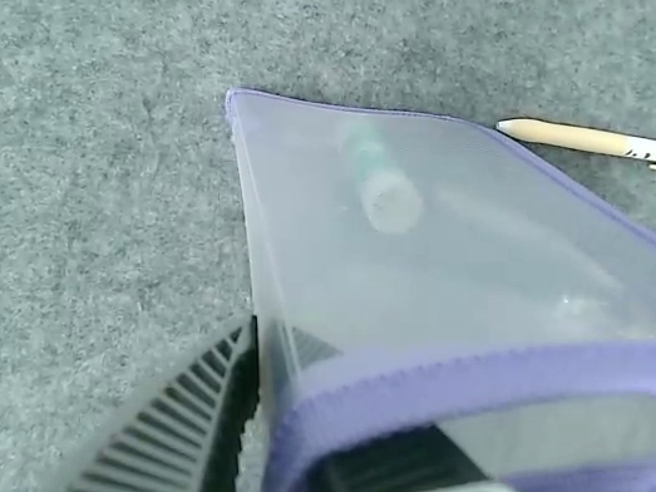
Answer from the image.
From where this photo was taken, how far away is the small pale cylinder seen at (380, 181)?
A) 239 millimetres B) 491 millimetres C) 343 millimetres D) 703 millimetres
A
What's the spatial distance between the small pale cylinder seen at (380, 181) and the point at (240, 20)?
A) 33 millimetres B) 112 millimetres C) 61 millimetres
B
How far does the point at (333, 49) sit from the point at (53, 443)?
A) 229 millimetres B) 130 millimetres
A
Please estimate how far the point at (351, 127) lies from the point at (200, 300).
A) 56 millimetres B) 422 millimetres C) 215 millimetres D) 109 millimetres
D
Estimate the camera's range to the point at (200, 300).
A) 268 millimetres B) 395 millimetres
A
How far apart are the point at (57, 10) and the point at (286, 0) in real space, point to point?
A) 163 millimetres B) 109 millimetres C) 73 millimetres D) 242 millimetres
B
